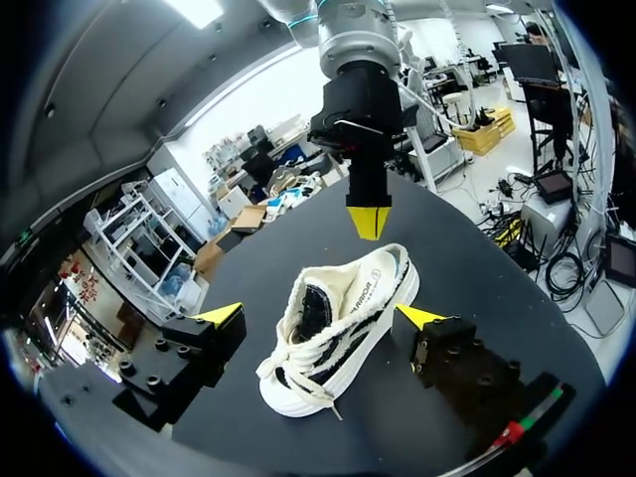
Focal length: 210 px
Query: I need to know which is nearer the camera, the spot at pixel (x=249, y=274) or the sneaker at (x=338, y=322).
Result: the sneaker at (x=338, y=322)
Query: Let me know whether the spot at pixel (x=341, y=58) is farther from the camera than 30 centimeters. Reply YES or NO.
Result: NO
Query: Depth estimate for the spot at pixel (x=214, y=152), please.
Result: 431.6 centimeters
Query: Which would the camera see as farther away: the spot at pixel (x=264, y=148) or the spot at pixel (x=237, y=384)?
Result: the spot at pixel (x=264, y=148)
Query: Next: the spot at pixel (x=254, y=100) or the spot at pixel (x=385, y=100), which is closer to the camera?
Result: the spot at pixel (x=385, y=100)
